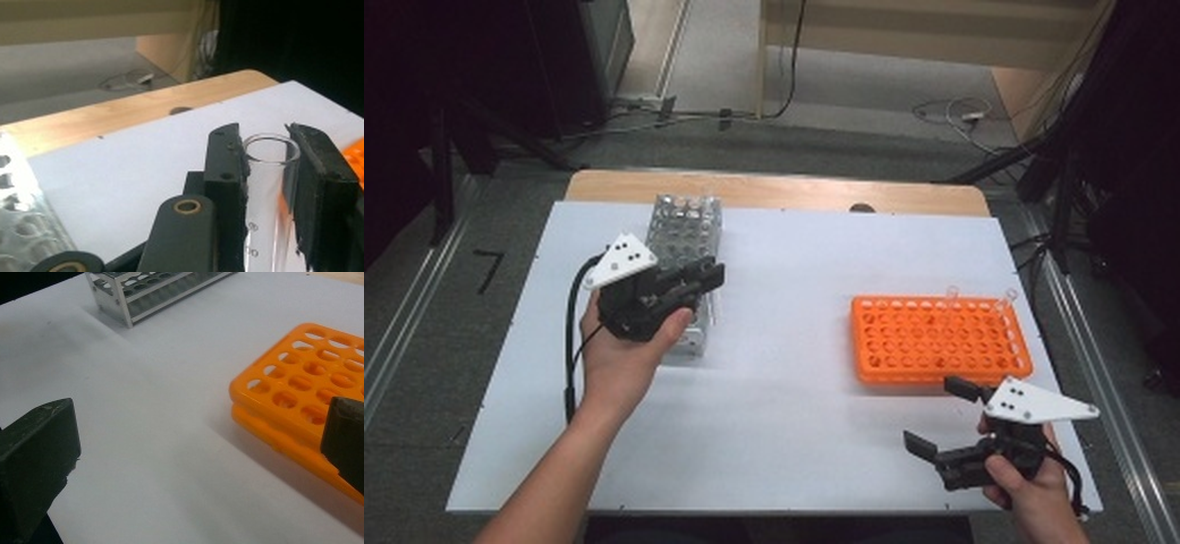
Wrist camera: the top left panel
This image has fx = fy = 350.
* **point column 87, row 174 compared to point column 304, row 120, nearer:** Point column 87, row 174
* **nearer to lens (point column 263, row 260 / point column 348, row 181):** Point column 348, row 181
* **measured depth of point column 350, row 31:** 1.14 metres
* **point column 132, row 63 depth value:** 2.30 metres
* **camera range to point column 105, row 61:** 2.27 metres
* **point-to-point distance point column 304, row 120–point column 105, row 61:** 1.92 metres
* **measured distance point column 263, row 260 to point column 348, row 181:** 0.04 metres
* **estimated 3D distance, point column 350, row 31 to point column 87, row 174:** 1.09 metres
